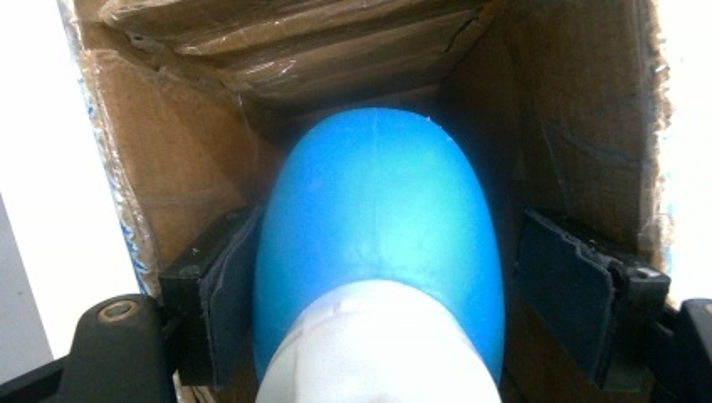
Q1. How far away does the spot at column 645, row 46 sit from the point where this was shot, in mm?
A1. ~64 millimeters.

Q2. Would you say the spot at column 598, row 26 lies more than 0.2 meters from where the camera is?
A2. No.

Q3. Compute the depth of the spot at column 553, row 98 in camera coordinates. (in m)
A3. ~0.09 meters.

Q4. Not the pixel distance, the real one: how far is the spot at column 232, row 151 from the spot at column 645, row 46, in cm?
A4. ~11 centimeters.

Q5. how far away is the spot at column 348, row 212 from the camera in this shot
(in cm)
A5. ~7 centimeters.

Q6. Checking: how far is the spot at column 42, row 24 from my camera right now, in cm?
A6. ~25 centimeters.

